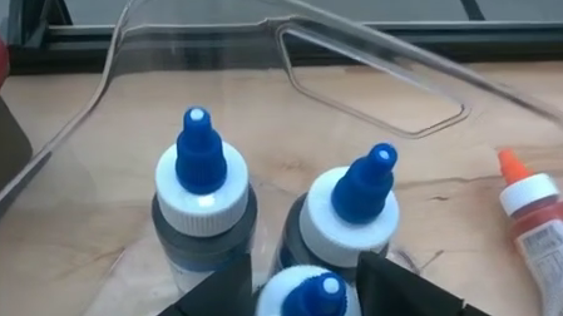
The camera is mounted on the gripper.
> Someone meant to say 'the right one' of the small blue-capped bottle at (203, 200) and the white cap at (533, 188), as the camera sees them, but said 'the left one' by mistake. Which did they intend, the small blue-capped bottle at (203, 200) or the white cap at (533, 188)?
The white cap.
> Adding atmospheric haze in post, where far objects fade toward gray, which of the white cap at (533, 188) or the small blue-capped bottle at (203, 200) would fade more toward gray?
The white cap.
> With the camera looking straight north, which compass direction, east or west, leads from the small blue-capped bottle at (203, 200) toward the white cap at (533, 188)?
East.
